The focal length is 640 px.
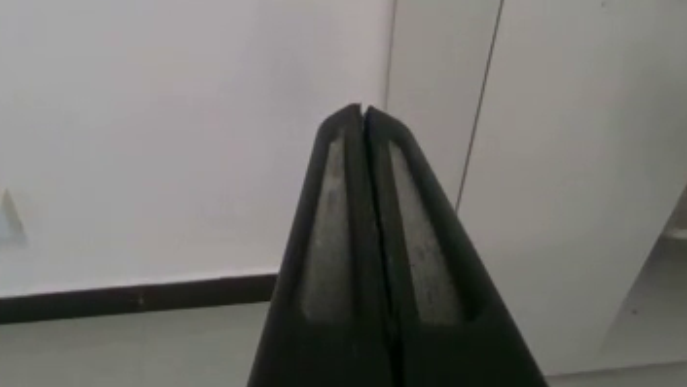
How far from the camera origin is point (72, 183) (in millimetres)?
771

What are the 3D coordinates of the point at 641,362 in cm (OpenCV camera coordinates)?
(37.7, 21.4, 84.1)

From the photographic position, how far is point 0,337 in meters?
0.912

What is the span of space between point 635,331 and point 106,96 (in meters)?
0.730

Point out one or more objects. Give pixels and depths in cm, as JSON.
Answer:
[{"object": "white cabinet", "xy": [569, 148], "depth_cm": 51.7}]

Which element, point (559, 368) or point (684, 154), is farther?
point (559, 368)

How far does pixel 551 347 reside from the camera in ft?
2.517

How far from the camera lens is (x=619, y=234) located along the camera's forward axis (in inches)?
24.49

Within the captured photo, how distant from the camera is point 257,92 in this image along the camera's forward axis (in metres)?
0.726

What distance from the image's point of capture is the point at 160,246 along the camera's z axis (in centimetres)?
87.1

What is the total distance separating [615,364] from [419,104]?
1.533 feet

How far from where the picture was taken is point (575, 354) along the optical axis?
2.623 ft

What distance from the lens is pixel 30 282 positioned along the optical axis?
876 mm

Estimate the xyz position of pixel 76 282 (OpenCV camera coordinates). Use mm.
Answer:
(-380, 126, 891)

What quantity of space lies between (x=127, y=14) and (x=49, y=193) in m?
0.271

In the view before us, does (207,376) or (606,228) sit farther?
(207,376)

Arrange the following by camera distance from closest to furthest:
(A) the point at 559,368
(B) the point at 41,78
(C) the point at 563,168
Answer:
1. (C) the point at 563,168
2. (B) the point at 41,78
3. (A) the point at 559,368

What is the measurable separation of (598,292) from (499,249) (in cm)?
17.1
